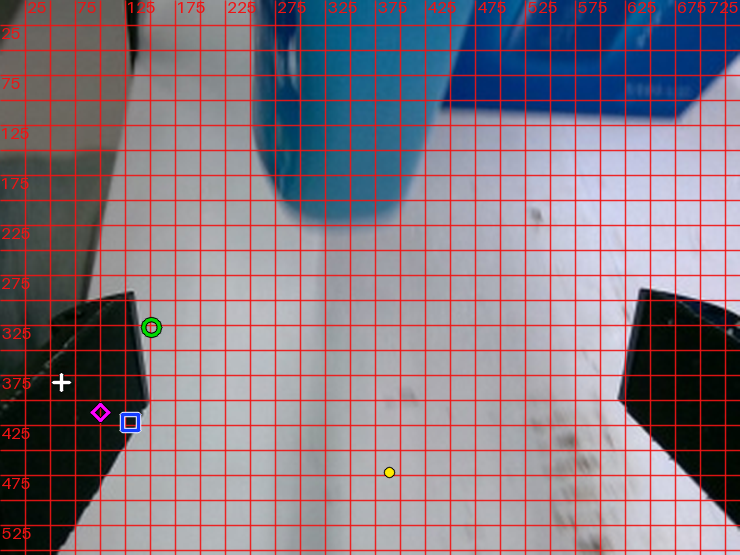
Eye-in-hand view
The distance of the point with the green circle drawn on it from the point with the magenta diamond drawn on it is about 182 millimeters.
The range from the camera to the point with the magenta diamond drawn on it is 79 millimeters.
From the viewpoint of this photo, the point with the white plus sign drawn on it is 68 millimeters away.
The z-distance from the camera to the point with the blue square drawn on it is 89 millimeters.
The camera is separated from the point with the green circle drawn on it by 248 millimeters.
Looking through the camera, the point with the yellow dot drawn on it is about 233 millimeters away.
